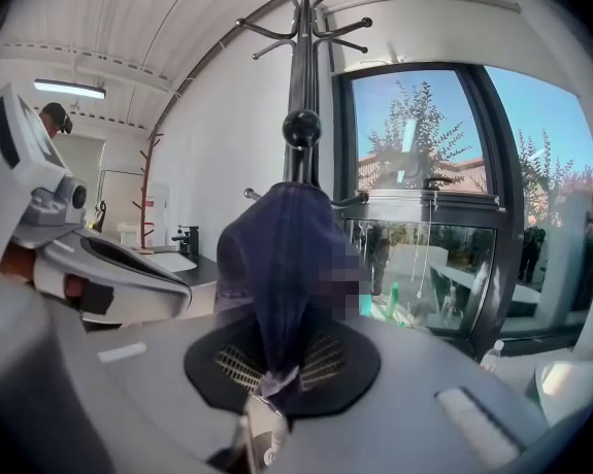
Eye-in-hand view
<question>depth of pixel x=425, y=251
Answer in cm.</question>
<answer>I'd estimate 56.4 cm.</answer>
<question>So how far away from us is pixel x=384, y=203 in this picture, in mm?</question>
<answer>About 589 mm.</answer>
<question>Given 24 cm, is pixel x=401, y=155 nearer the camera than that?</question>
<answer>No.</answer>
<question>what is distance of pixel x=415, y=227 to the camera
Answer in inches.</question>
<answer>It's 22.9 in away.</answer>
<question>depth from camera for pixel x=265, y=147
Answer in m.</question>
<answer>Somewhere near 0.549 m.</answer>
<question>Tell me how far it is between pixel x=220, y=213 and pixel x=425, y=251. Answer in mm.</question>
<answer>The distance is about 954 mm.</answer>
